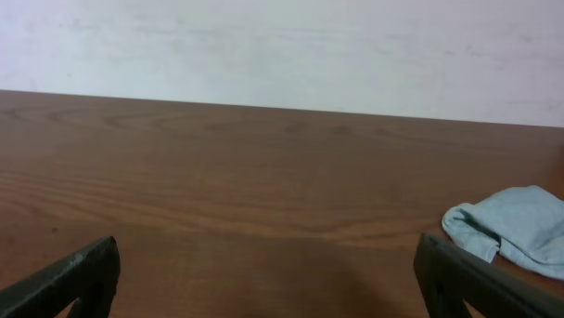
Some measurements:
Input: Check whether the grey-blue cloth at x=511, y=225 lies right of the TCP.
A. No
B. Yes
Output: B
Input: how far away is the grey-blue cloth from the camera in this shot
A. 9 cm
B. 5 cm
C. 32 cm
D. 17 cm
Output: C
